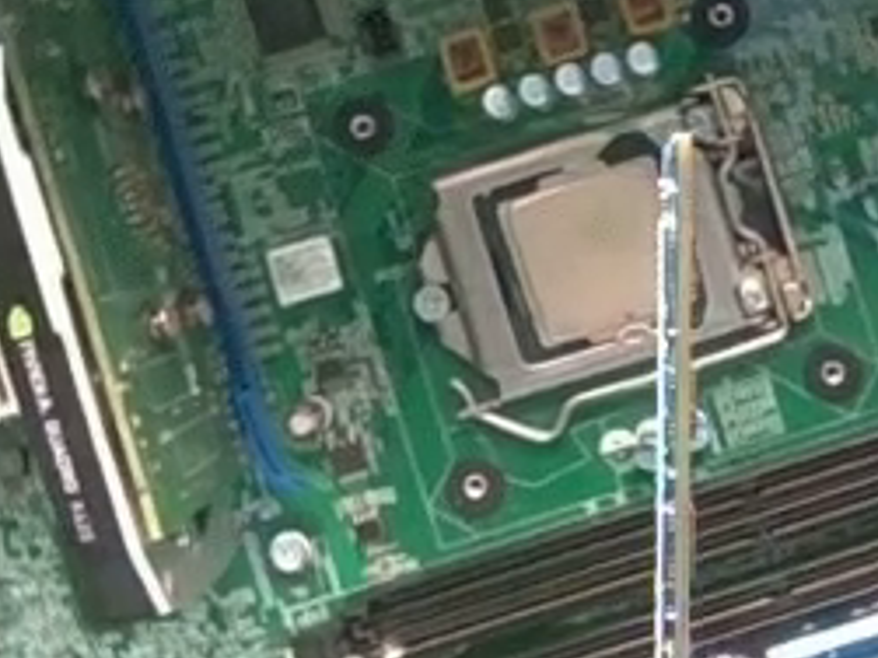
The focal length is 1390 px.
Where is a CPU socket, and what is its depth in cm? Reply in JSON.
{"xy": [540, 250], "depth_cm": 27.3}
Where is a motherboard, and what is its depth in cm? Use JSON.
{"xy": [208, 117], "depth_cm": 27.8}
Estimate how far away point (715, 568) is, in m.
0.27
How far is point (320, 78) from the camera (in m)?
0.28
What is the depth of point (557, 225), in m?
0.27
